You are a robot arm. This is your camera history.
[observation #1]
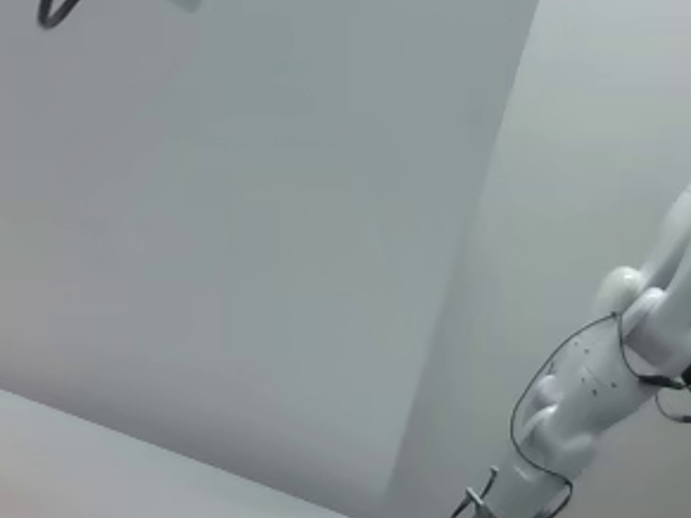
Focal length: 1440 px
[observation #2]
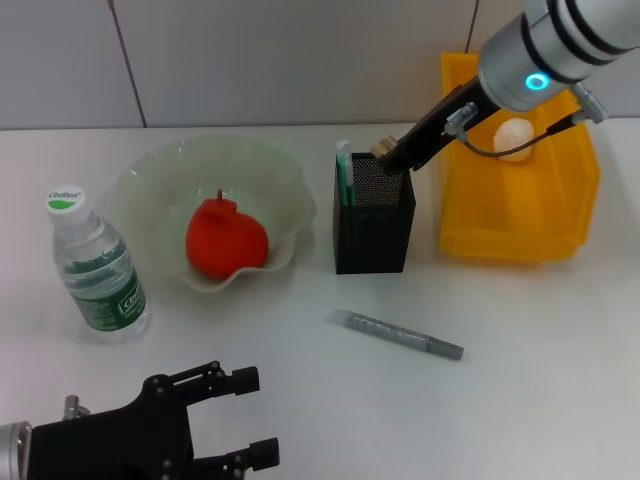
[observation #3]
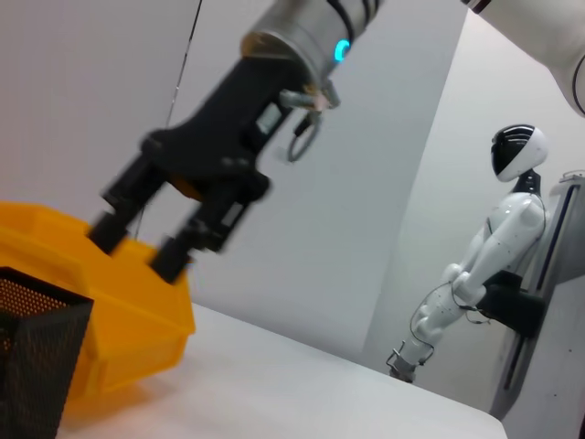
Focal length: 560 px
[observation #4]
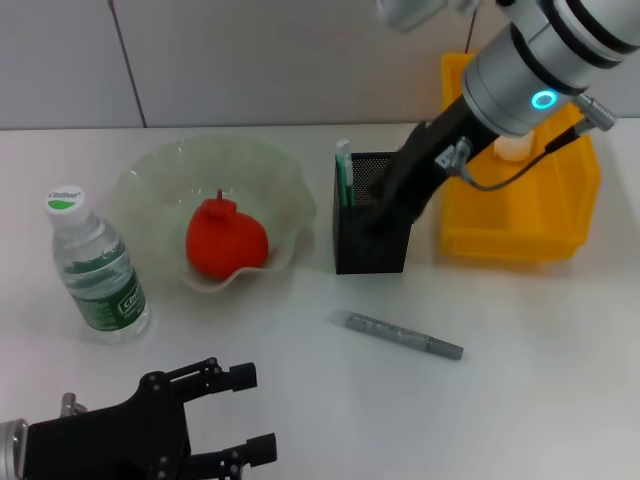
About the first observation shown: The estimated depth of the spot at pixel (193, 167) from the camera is 0.9 metres.
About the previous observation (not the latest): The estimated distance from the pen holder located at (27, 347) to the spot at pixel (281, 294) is 0.6 metres.
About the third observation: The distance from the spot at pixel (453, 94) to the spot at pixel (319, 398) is 2.1 metres.
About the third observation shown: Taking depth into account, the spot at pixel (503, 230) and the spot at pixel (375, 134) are 1.2 metres apart.
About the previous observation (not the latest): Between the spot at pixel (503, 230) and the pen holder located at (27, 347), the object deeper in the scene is the spot at pixel (503, 230).
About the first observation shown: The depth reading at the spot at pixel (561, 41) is 2.5 metres.
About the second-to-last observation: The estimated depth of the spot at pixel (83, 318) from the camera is 0.4 metres.
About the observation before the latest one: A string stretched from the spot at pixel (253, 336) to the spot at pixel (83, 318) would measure 0.5 metres.
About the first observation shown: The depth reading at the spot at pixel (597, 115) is 2.5 metres.
